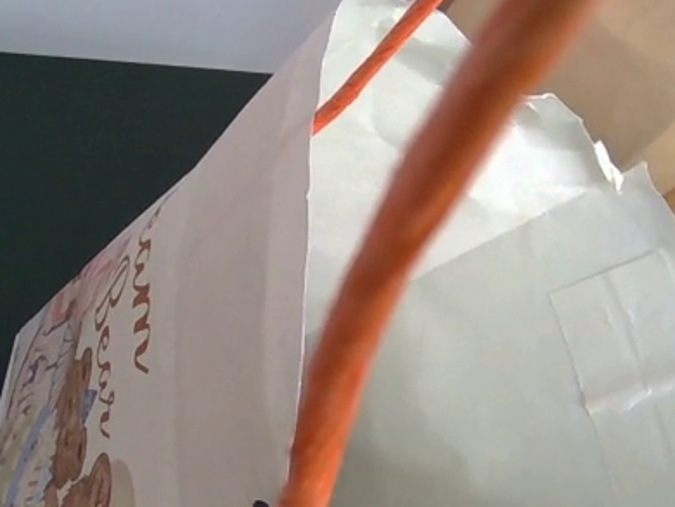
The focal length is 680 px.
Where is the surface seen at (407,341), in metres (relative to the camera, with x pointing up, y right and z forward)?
(-0.033, 0.026, 0.257)

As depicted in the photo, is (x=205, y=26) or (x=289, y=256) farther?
(x=205, y=26)

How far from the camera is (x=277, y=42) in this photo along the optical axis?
61.0 centimetres

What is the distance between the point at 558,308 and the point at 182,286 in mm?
153

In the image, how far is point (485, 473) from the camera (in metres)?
0.24

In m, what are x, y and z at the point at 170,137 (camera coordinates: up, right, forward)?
(0.089, -0.129, 0.522)

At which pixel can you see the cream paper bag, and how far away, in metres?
(492, 464), 0.242 metres

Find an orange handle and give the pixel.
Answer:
(405, 237)

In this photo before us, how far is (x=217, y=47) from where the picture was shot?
58.3 cm

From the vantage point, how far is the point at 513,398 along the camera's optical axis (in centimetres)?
24.7

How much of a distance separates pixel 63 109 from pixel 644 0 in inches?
15.87

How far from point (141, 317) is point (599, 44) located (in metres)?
0.44

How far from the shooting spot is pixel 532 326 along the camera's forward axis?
0.822 ft

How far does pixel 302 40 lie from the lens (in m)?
0.62

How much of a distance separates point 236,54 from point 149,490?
523 mm

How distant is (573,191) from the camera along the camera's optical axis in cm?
25.1

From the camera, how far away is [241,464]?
0.340ft

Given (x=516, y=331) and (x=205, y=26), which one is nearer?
(x=516, y=331)

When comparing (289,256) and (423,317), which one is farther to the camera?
(423,317)
